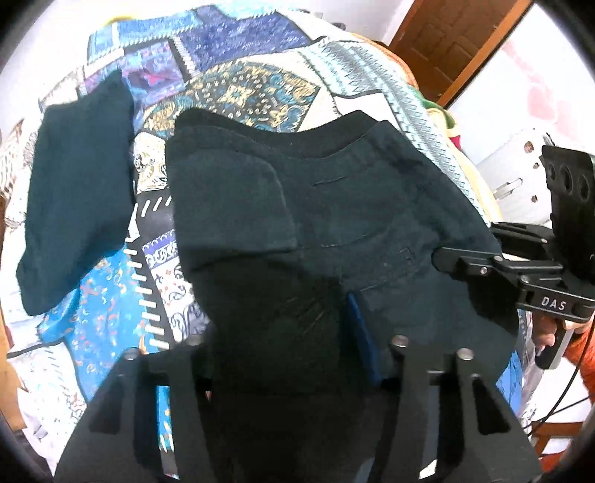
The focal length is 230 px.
- 20 in: is the point at (457,182) farther than that from the camera? Answer yes or no.
- no
- Estimate the distance that separates the point at (290,110) and the patchwork bedcover at (260,86). (Unit: inches)
- roughly 1.9 in
- hey which is further back, the point at (324,151) or the patchwork bedcover at (260,86)
- the patchwork bedcover at (260,86)
